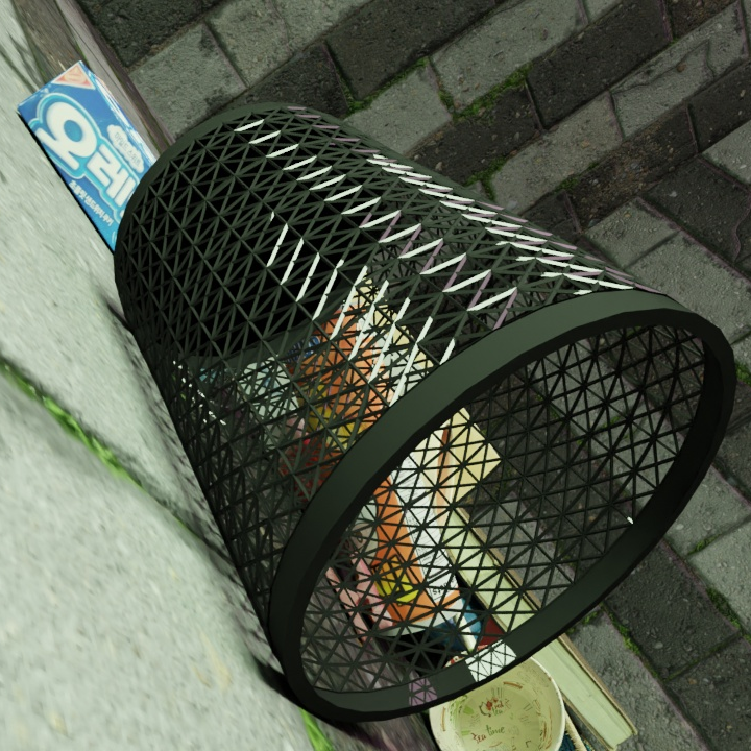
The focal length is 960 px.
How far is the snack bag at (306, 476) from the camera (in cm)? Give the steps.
Edges: (354, 420), (284, 524)
Actual size ≈ 9.2 cm
Size in pixels = √((354 - 284)² + (524 - 420)²) = 125 px
Depth = focal length × actual size / size in pixels = 960 × 9.2 / 125 = 70.7 cm
